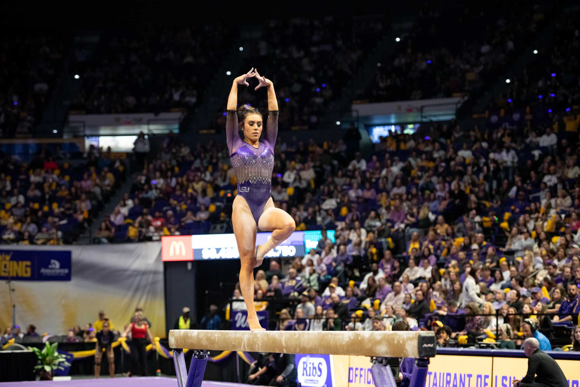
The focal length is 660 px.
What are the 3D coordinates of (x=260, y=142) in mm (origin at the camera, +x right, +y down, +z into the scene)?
(-249, -430, 5543)

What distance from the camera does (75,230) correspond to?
60.2 feet

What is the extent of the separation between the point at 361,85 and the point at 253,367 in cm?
1417

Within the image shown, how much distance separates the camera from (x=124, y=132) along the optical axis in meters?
24.0

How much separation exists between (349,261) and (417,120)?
8246 mm

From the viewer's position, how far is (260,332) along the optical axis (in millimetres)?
4918

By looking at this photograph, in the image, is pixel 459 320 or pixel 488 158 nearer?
pixel 459 320

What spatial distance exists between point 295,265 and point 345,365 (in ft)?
16.3

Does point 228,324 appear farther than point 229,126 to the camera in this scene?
Yes

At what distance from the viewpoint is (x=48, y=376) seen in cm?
1200

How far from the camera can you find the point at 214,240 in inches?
587

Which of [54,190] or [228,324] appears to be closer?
[228,324]

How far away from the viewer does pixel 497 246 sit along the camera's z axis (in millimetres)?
13070

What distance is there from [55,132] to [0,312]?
929 cm

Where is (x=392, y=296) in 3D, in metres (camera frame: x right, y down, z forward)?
(1.81, 1.83, 11.69)

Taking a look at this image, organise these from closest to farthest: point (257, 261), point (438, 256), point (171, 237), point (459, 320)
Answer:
point (257, 261) → point (459, 320) → point (438, 256) → point (171, 237)

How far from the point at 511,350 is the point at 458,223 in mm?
6288

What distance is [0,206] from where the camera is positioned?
19.7 meters

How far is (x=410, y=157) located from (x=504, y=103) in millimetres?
3563

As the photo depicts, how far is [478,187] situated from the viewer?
14.5 metres

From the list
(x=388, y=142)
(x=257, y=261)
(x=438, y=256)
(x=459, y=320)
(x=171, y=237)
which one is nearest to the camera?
(x=257, y=261)

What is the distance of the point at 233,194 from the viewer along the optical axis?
1780cm

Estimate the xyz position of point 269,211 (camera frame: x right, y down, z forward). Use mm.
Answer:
(-165, 144, 5203)
